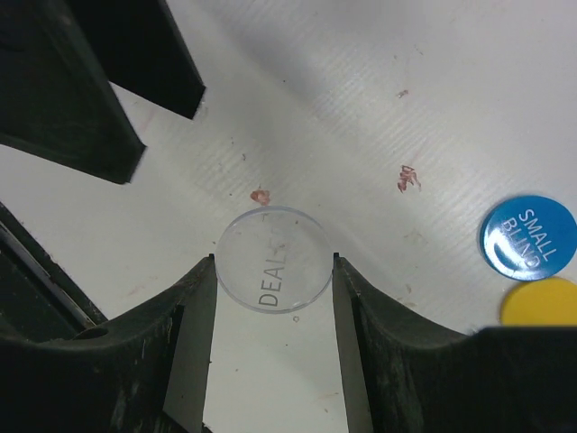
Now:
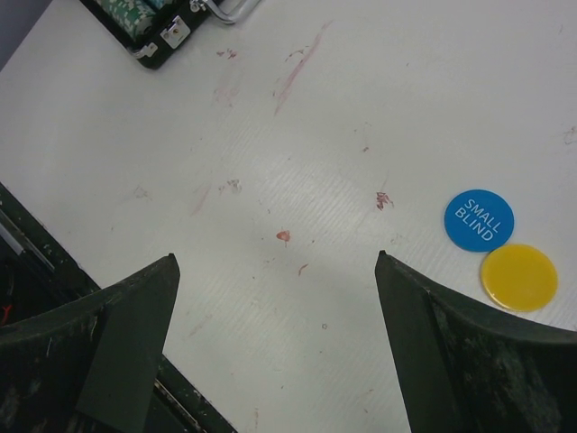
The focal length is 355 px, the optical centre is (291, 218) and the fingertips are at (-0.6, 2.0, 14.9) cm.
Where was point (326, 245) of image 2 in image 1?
[316, 223]
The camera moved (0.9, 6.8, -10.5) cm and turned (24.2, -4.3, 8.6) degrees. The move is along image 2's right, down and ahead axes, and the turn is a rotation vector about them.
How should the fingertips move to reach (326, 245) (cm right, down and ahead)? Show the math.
In image 1: (316, 223)
Lens distortion: small
Without the rotation = (316, 223) rotated by (-24.2, 4.3, -8.6) degrees = (360, 377)
Shift in y = 377 - 245 = 132 px
Pixels from centre = 377 - 218 = 159 px
Depth = (focal length · move down - pixels from centre · move ahead) / shift = (355 · 6.8 - 159 · (-10.5)) / 132 = (2414 - (-1669.5)) / 132 = 4083.5 / 132 = 30.9 cm
Right of the camera = (x - centre x) · depth / focal length = (326 - 291) · 30.9 / 355 = 3.0 cm
Down from the camera = (y - centre y) · depth / focal length = (245 - 218) · 30.9 / 355 = 2.4 cm
Offset = (right, down, depth) - fingertips = (3.0, 2.4, 30.9) - (-0.6, 2.0, 14.9) = (3.6, 0.4, 16.0) cm
Would closing now pinch that exact spot? no
